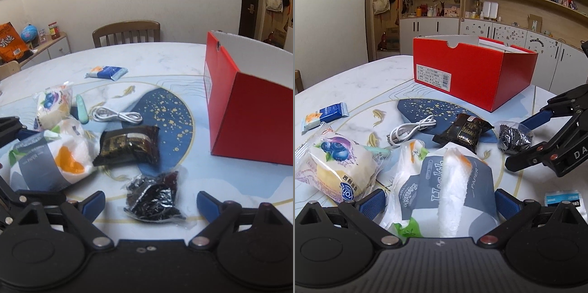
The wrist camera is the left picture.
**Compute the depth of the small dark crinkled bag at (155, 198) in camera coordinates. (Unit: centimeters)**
13.7 cm.

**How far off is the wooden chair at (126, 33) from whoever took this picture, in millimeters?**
966 mm.

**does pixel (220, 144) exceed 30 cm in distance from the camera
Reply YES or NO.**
NO.

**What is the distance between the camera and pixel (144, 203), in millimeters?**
135 mm.

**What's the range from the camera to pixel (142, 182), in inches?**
5.8 in.

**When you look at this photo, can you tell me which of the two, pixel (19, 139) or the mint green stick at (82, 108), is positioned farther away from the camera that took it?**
The mint green stick at (82, 108).

